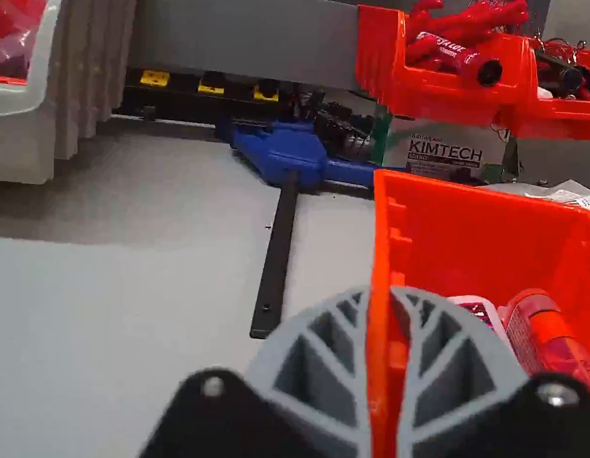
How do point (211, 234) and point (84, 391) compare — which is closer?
point (84, 391)

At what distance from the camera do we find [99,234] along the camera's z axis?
0.942 ft

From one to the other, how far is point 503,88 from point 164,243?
248mm

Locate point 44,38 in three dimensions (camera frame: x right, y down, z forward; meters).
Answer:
(-0.122, -0.088, 0.225)

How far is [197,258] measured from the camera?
276mm

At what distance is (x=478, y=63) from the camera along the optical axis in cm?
29.0

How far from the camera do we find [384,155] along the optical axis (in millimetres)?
438

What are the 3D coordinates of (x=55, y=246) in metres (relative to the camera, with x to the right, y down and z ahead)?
(-0.129, 0.010, 0.268)

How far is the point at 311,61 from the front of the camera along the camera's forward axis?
44.9 centimetres

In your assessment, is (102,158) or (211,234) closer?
(211,234)

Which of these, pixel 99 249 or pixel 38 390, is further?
pixel 99 249

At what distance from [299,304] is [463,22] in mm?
238

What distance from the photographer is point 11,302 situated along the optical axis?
0.718 feet

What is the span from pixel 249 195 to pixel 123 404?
218mm

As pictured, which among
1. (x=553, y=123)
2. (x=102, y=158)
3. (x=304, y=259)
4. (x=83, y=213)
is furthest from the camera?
(x=102, y=158)

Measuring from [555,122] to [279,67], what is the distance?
0.841ft

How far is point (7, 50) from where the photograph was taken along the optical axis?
0.293 metres

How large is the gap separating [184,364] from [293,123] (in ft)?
1.076

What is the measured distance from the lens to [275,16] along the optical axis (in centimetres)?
42.7

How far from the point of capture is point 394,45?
1.015 ft

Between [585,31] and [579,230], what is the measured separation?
0.571 metres

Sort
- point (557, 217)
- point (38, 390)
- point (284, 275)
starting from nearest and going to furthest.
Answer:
1. point (38, 390)
2. point (557, 217)
3. point (284, 275)

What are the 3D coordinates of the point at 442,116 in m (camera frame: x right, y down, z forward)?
(0.108, -0.082, 0.341)
